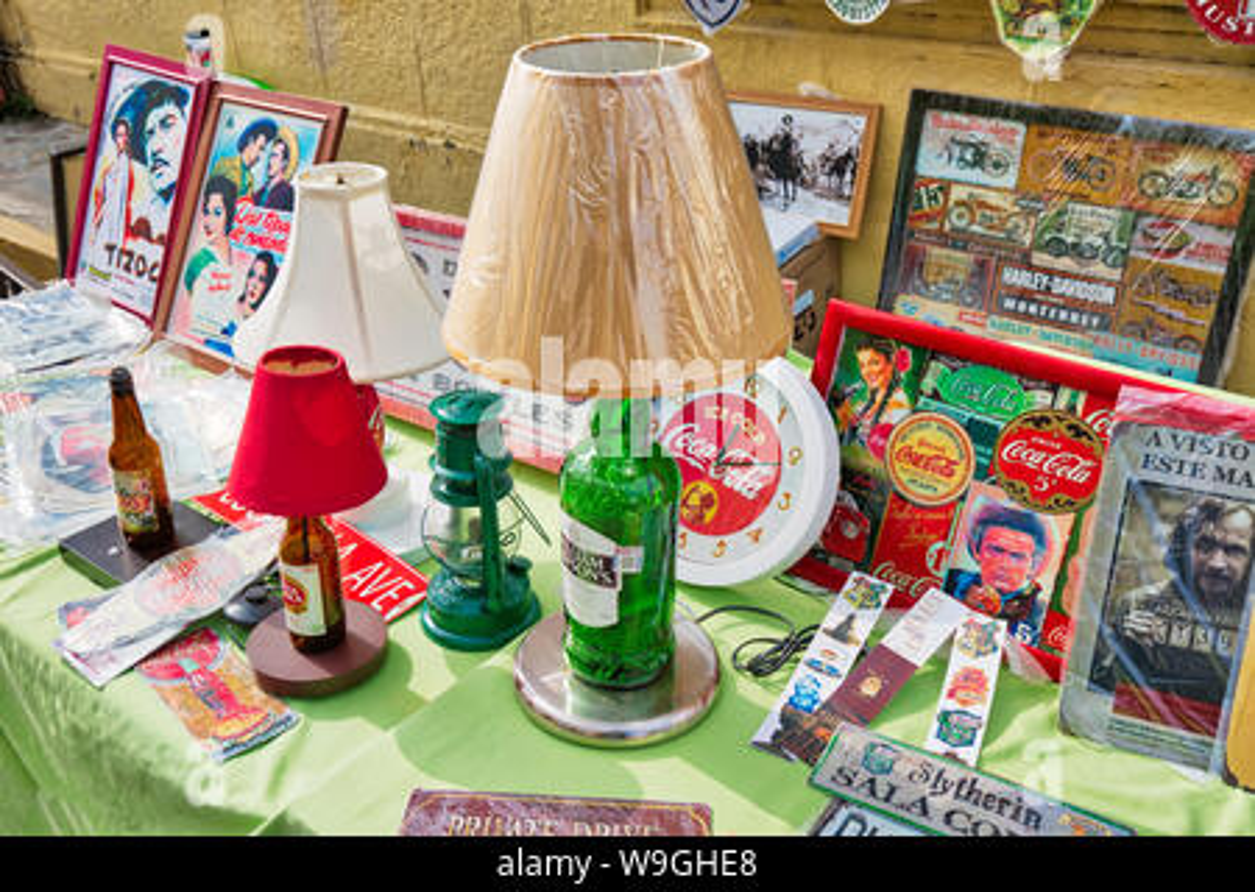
Input: The beige lampshade at (614, 227) is how far from the camera? Report lengths in m.
Output: 1.47 meters, roughly.
Input: Could you tell me how long the green kerosene lamp at (475, 531) is in the real world? Report lengths in m.
Output: 0.32 meters, roughly.
Input: Find the true width of the beige lampshade at (614, 227). Report lengths in m.
Output: Looks like 0.36 meters.
Input: Quick check: width of the green bottle glass? Report lengths in m.
Output: About 0.13 meters, judging by the image.
Input: From where this photo was taken, how far away is the green kerosene lamp at (475, 531)? Report lengths in m.
Output: About 1.88 meters from the camera.
Input: The table lamp with red shade at (302, 489) — how wide is it in reality? Report lengths in m.
Output: Best guess: 0.17 meters.
Input: Compared to 0.1 meters, is the green kerosene lamp at (475, 531) wider? Answer yes or no.
Output: yes
